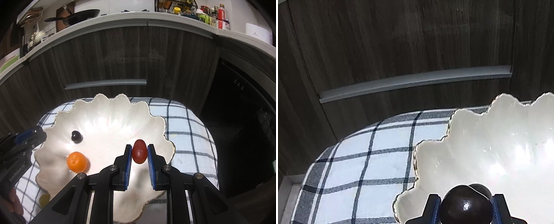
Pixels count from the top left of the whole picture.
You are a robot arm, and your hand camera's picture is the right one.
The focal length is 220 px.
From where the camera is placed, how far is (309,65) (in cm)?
60.0

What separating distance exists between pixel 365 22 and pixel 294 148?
560 millimetres

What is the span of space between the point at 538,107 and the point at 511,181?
0.325 ft

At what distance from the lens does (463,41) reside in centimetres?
55.5

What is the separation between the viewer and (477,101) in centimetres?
65.1

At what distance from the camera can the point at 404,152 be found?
0.989 feet

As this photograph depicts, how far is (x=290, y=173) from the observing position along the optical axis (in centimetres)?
87.5

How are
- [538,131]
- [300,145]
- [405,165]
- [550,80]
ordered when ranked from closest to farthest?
[538,131] → [405,165] → [550,80] → [300,145]

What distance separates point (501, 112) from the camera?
0.819ft

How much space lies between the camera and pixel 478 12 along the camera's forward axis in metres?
0.506

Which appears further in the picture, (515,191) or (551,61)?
(551,61)

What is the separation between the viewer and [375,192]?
0.832 feet

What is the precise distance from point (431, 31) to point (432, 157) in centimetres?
41.7

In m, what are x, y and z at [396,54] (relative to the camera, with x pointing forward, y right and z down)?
(0.584, -0.058, -0.153)

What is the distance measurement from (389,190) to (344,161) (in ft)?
0.305

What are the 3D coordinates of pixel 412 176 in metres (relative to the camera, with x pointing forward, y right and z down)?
(0.265, -0.006, 0.078)

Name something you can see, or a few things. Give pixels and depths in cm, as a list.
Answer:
- dark plum [465, 215]: 9.7 cm

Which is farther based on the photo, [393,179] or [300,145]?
[300,145]
